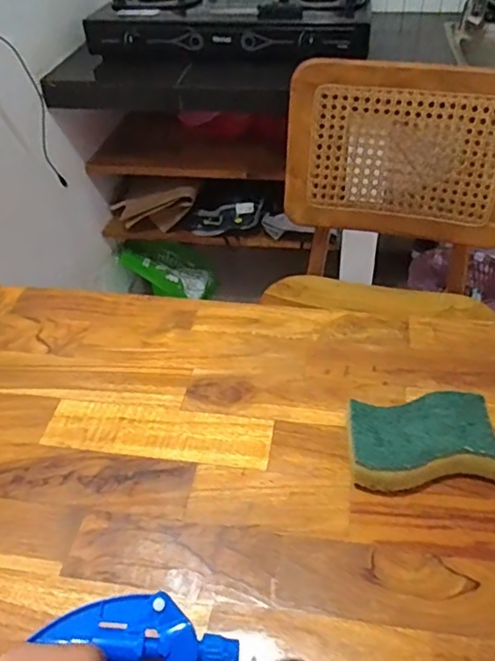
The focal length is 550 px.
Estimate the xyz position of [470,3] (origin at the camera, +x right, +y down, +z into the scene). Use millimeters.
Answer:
(581, -851, 1415)

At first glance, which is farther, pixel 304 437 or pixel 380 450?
pixel 304 437

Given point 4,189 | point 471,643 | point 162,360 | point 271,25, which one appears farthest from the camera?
point 271,25

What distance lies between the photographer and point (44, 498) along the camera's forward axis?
42.4cm

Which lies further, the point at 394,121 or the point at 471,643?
the point at 394,121

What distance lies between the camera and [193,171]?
1568 mm

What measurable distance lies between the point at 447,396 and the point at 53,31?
1393 millimetres

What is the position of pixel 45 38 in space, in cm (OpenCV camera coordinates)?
(-49.1, -70.9, 134.8)

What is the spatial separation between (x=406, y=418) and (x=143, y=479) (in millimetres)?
210

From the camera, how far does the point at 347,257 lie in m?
1.49

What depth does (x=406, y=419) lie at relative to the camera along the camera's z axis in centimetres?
42.8

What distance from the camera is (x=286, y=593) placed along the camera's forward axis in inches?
14.29

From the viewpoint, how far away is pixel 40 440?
18.19 inches

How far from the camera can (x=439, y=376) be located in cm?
49.6

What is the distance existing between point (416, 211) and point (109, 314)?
580 mm

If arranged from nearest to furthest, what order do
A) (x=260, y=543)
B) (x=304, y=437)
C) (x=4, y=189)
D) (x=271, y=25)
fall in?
(x=260, y=543), (x=304, y=437), (x=4, y=189), (x=271, y=25)

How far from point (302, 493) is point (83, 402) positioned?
209 millimetres

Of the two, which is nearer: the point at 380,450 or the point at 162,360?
the point at 380,450

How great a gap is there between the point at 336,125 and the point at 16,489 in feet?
2.37

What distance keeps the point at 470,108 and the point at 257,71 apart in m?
0.74

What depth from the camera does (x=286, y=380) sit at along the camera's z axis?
501 mm

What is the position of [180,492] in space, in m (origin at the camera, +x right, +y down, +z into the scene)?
(-0.051, 0.122, 0.419)

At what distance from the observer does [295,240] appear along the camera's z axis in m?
1.59
